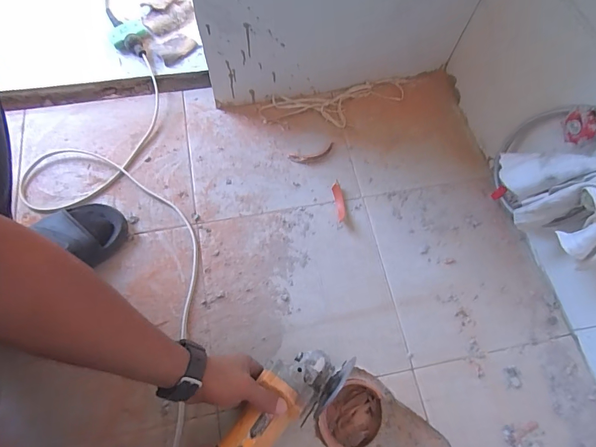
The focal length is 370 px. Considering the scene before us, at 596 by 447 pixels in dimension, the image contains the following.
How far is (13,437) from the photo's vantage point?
522mm

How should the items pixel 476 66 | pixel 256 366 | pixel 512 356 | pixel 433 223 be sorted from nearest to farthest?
pixel 256 366 → pixel 512 356 → pixel 433 223 → pixel 476 66

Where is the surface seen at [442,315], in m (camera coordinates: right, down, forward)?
(0.240, 0.153, 0.616)

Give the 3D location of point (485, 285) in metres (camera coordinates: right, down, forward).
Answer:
(0.322, 0.107, 0.639)

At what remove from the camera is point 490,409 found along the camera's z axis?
0.56 meters

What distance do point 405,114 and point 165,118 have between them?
0.50m

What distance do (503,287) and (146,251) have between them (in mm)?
619

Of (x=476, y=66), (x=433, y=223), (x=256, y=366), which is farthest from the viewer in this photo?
(x=476, y=66)

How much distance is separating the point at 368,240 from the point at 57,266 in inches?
18.72

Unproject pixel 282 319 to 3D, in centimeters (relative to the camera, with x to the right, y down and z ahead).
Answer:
(-2.5, 15.4, 59.7)

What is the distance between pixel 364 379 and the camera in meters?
0.58

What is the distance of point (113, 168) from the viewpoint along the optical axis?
693mm

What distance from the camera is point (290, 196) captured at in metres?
0.69

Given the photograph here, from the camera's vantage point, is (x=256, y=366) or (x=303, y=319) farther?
(x=303, y=319)

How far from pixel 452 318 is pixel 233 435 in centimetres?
38.5

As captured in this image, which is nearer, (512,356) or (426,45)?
(512,356)

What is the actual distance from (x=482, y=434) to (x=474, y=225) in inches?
13.41

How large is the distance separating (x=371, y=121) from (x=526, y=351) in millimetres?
501

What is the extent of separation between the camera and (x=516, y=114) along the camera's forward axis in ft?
2.33

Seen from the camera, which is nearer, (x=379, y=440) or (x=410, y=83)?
(x=379, y=440)

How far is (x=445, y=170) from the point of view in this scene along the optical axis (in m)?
0.74

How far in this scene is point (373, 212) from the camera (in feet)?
2.25

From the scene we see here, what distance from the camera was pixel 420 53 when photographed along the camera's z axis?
76.1 centimetres
